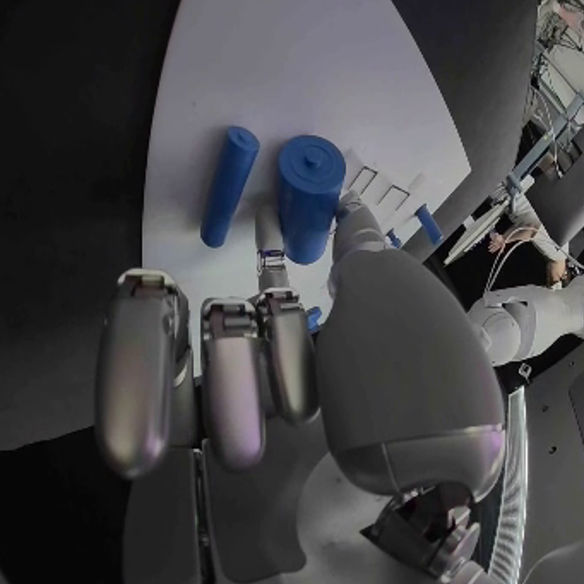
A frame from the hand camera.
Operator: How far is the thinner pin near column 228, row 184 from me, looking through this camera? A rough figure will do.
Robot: 9 cm.
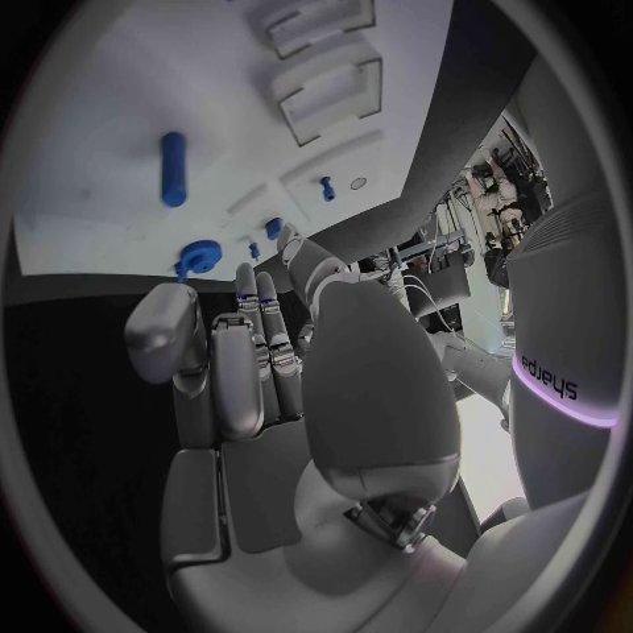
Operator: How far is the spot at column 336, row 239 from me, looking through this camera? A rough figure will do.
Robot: 40 cm.
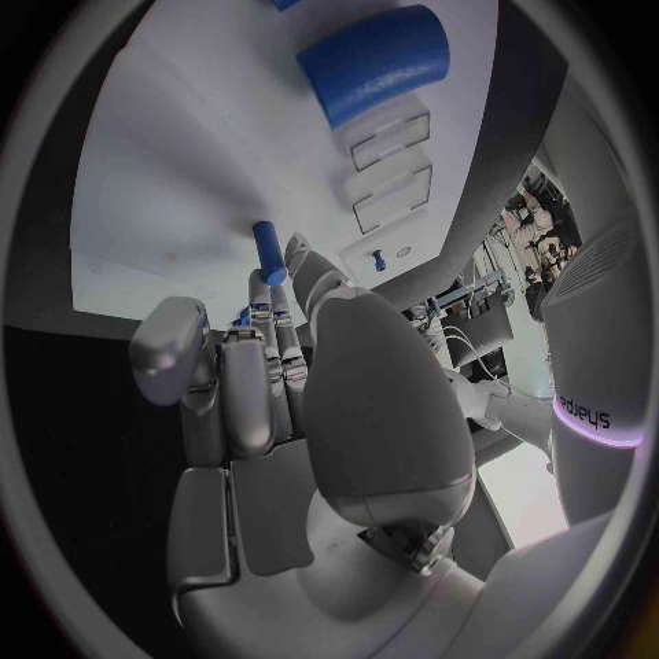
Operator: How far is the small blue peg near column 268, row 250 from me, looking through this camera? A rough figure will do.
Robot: 12 cm.
